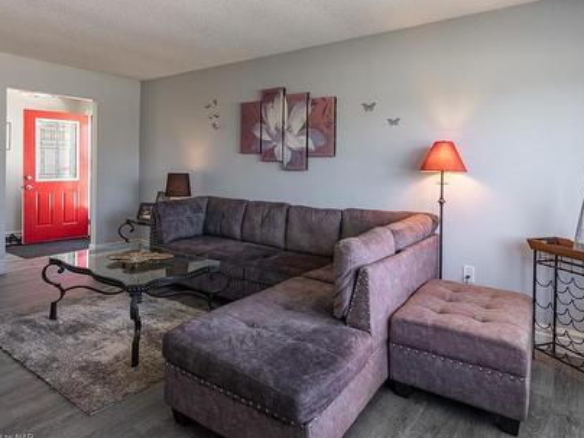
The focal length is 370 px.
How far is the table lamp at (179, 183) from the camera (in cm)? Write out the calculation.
Edge pixels: (165, 185), (190, 185)
Real size ≈ 29.8 cm
Size in pixels = 190 - 165 = 25 px
Depth = focal length · real size / size in pixels = 370 · 29.8 / 25 = 441.0 cm
